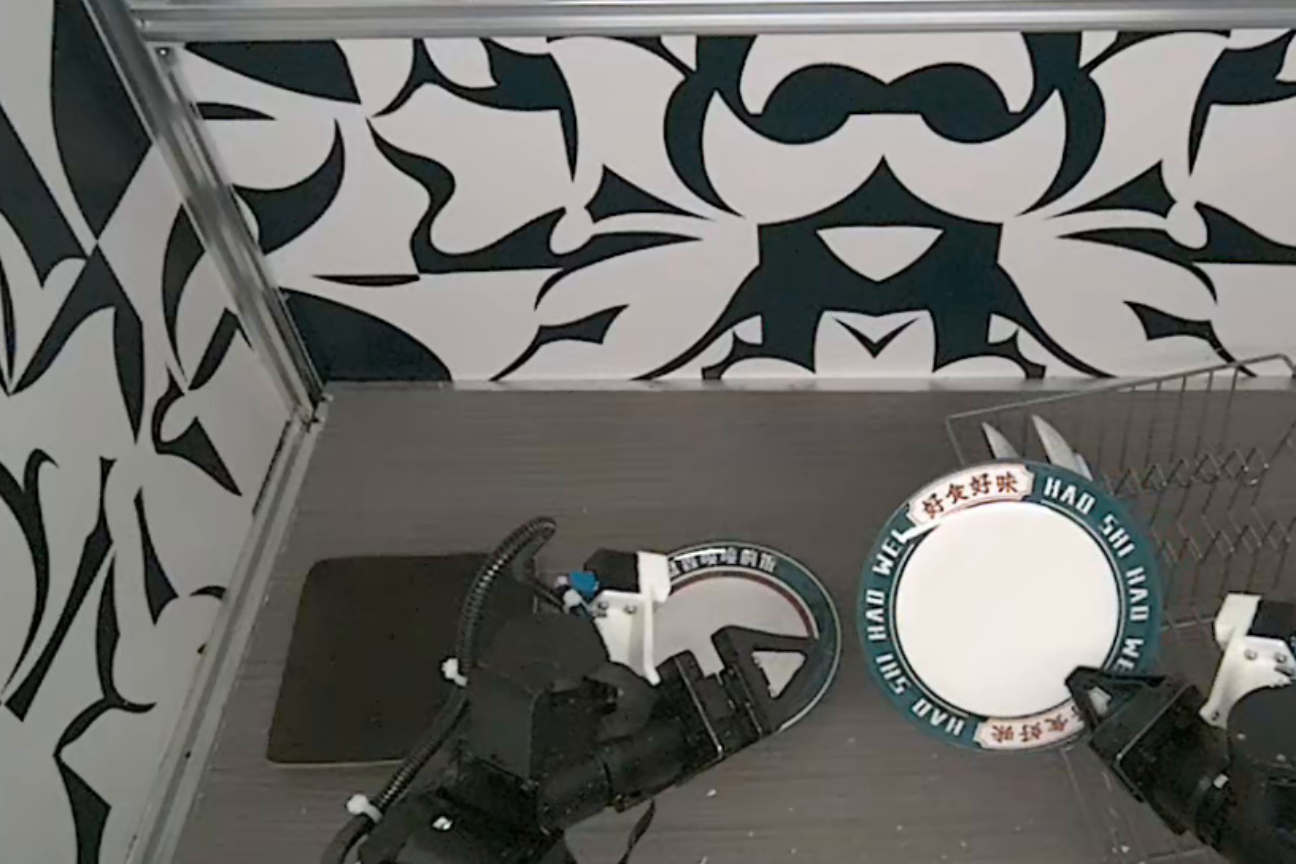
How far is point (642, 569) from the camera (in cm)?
75.0
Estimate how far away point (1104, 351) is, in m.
1.27
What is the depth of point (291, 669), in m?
1.01
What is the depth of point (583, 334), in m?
1.24
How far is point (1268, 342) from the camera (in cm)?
126.0
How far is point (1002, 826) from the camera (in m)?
0.94
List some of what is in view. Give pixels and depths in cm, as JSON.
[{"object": "dark square plate", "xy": [332, 604], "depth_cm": 104.9}]
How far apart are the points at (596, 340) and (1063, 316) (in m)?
0.48
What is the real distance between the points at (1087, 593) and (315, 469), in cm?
79.8
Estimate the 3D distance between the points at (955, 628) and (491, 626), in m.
0.33
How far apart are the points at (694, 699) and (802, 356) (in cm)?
64.5
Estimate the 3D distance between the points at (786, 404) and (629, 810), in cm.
65.6
